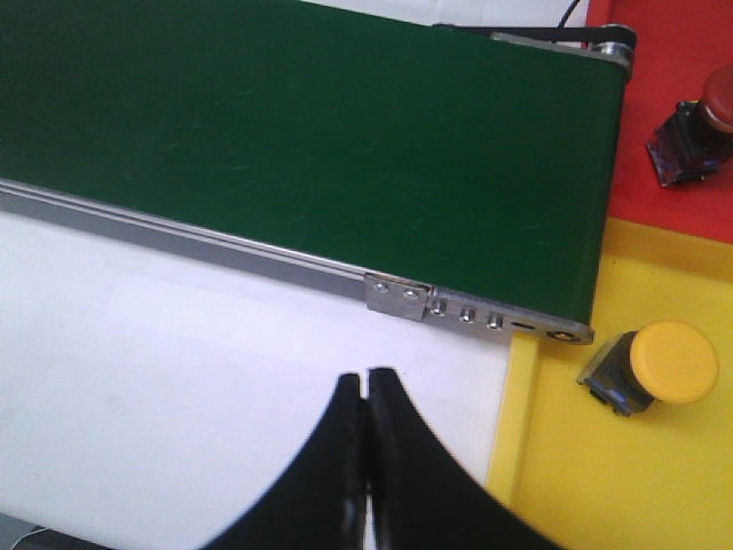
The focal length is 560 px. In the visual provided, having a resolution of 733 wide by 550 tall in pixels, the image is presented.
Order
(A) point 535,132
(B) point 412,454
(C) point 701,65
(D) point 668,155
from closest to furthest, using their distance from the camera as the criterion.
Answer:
(B) point 412,454 → (A) point 535,132 → (D) point 668,155 → (C) point 701,65

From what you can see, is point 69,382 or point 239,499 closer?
point 239,499

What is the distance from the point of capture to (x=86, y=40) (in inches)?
12.92

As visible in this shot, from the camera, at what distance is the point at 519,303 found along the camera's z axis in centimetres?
27.4

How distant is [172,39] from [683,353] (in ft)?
1.027

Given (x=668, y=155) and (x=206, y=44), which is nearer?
(x=206, y=44)

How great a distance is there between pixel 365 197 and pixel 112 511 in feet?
0.721

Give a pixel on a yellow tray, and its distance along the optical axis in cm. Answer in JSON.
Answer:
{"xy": [573, 460], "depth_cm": 31.2}

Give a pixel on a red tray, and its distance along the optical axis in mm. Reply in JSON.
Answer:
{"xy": [676, 59], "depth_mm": 396}

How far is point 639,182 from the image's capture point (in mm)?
368

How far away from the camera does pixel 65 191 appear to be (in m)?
0.297

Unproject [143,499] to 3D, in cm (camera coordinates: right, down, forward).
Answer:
(-12.0, 13.0, 31.3)

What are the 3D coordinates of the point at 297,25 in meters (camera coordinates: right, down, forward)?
(-0.038, -0.136, 0.327)

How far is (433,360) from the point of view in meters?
0.333

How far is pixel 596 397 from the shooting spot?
0.320 meters

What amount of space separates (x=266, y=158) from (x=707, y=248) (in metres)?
0.254

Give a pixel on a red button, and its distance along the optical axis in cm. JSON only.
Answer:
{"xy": [704, 120], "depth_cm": 31.2}

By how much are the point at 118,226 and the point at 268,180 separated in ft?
0.342

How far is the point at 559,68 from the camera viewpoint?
314 mm

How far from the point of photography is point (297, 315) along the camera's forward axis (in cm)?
34.5
